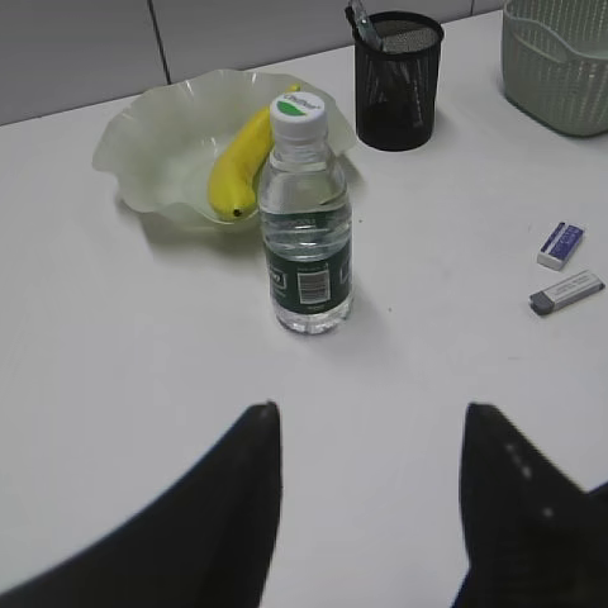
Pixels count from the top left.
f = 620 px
I'm about to grab the bottle. How wide is it? [inches]
Answer:
For the bottle, the width is 2.1 in.
What distance is the bottle from the camera at? [inches]
Answer:
Seen from the camera, the bottle lies at a depth of 14.1 in.
If I'm looking through this camera, how far away is the blue-and-white eraser? [inches]
Answer:
The distance from the camera to the blue-and-white eraser is 19.6 in.
